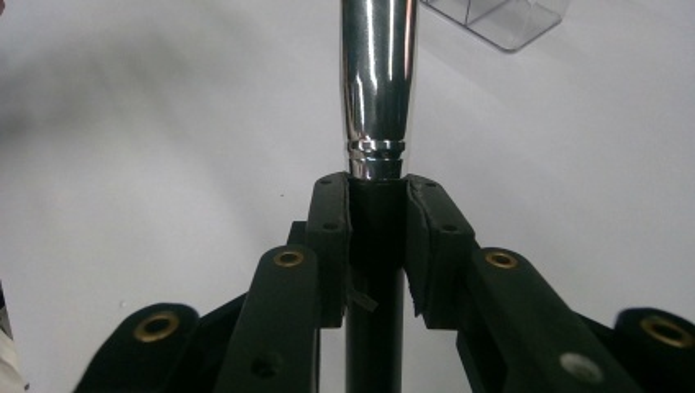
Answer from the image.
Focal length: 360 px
Is the point at [212, 300] in excess of 30 cm from the lens? Return a boolean.
False

What's the camera depth reading for the point at [520, 46]? Report lengths in cm.
About 24.6 cm

Distance from camera: which is greater, the point at [125, 210] or the point at [361, 85]?
The point at [125, 210]

Which is closer: the point at [41, 171], the point at [72, 302]?
The point at [72, 302]

What is the true 3D distance from the point at [467, 81] to the point at [212, 300]? Report lengths in cm.
About 20.8 cm

How far is the point at [467, 81] from where the picture was taken? Report lengths in cm.
About 23.9 cm

